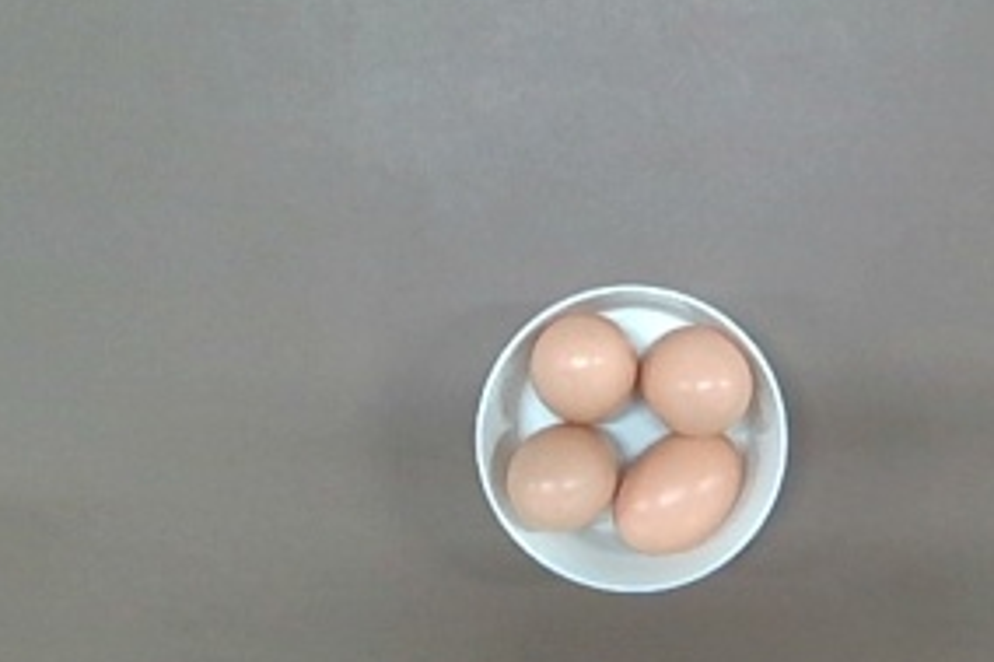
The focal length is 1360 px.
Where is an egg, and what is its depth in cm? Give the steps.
Location: (680, 488)
Opposite edges: (617, 493), (736, 493)
Span in the image = 736 − 617 = 119 px
Real span ≈ 4.5 cm
Distance = focal length × real span ÷ span in the image = 1360 × 4.5 ÷ 119 = 51.4 cm
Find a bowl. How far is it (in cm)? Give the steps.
Location: (593, 558)
Opposite edges: (477, 439), (785, 439)
Span in the image = 785 − 477 = 308 px
Real span ≈ 12.0 cm
Distance = focal length × real span ÷ span in the image = 1360 × 12.0 ÷ 308 = 53.0 cm
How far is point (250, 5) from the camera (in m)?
0.546
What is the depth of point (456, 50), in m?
0.547
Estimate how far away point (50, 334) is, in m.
0.560
